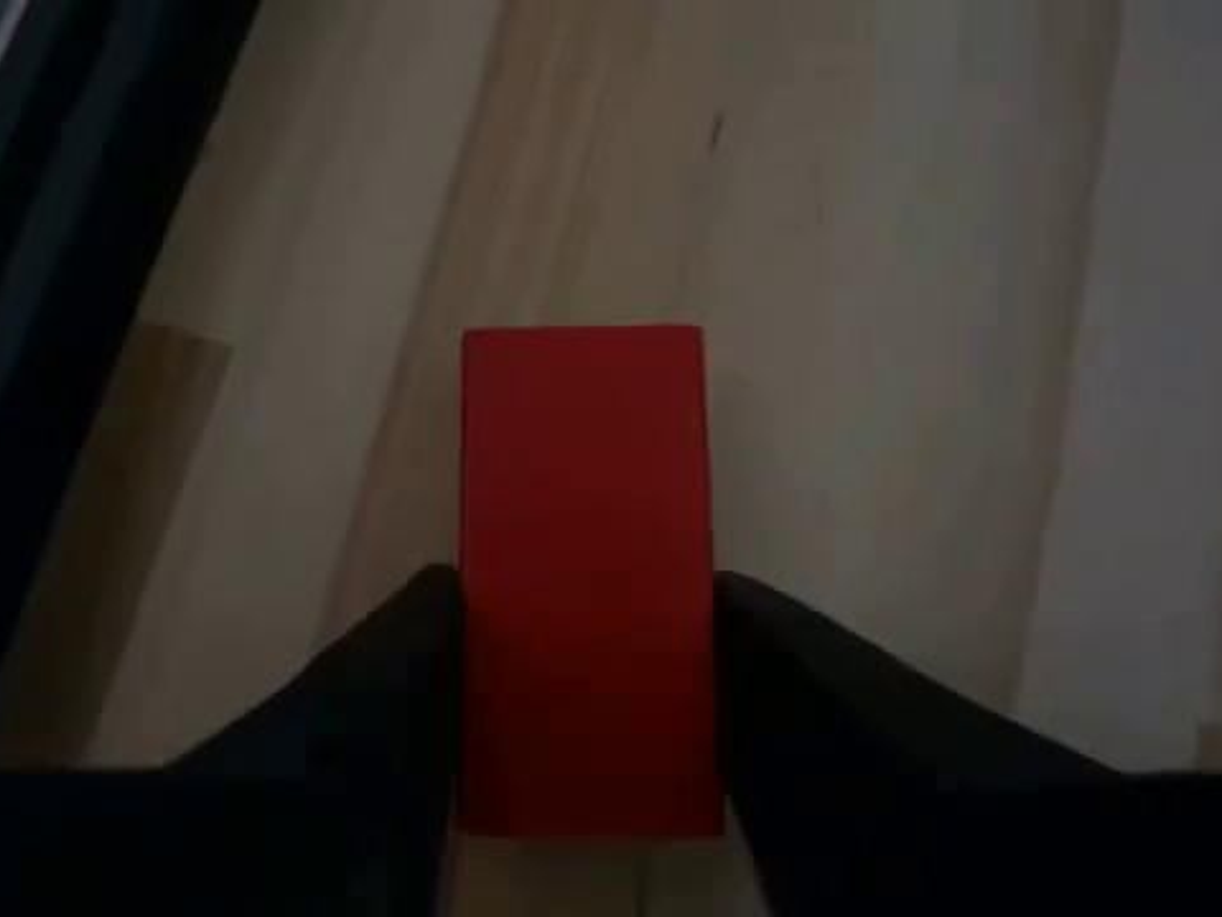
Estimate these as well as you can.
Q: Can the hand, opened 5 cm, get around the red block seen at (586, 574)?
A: yes
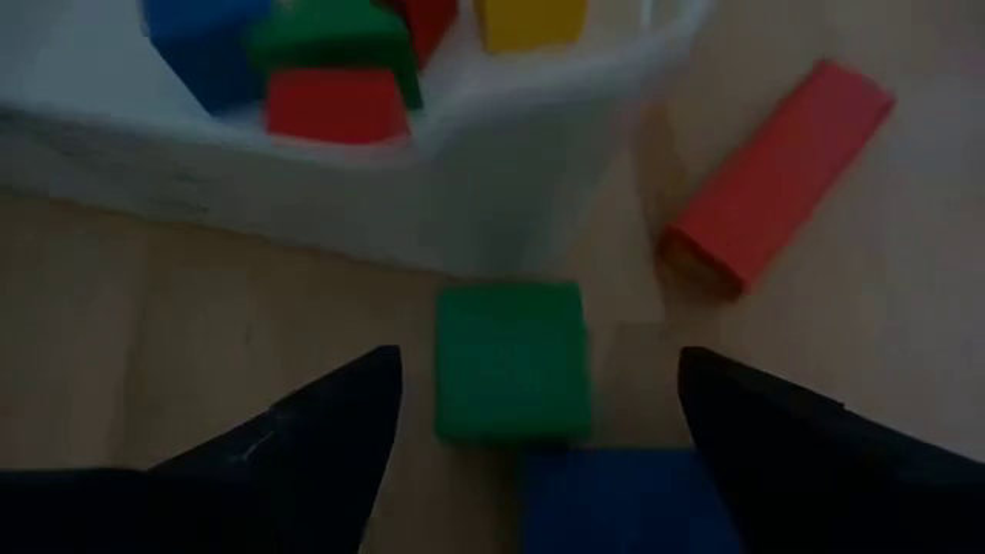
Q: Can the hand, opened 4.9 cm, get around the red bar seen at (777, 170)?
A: yes
